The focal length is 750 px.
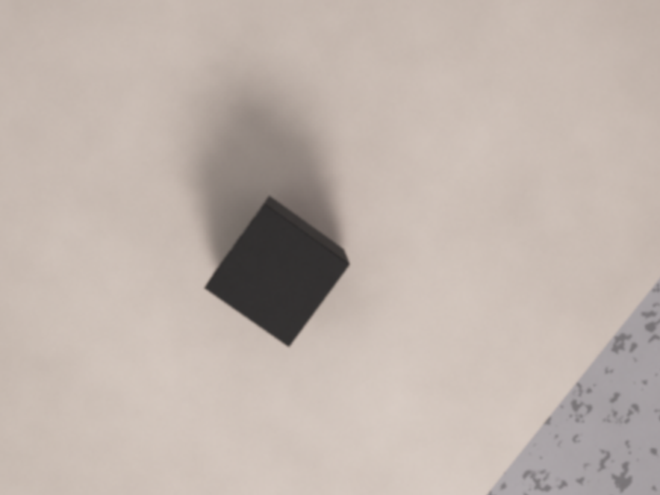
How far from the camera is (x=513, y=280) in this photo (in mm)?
337

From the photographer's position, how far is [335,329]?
13.25 inches

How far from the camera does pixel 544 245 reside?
0.335 meters

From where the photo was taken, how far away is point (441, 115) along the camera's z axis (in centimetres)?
32.5

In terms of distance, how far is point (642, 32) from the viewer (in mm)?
323

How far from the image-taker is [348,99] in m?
0.322

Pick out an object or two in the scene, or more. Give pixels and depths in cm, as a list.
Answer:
- cube (279, 271): 29.0 cm

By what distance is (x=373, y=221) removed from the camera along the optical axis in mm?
330

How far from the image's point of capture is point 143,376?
1.103 feet
